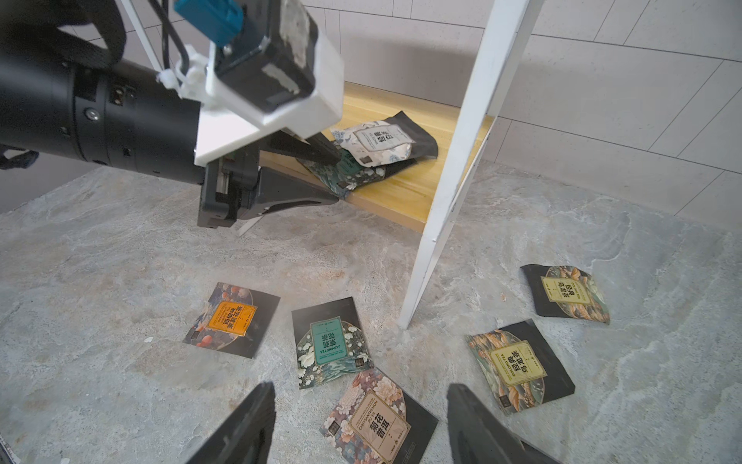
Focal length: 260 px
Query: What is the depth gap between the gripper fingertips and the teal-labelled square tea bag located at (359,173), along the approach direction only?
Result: around 17.2 centimetres
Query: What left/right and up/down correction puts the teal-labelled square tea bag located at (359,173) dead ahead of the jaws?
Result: left by 0.2 centimetres, up by 3.8 centimetres
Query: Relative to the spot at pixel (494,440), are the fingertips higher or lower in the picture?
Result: higher
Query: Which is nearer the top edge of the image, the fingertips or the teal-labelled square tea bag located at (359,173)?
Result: the teal-labelled square tea bag located at (359,173)
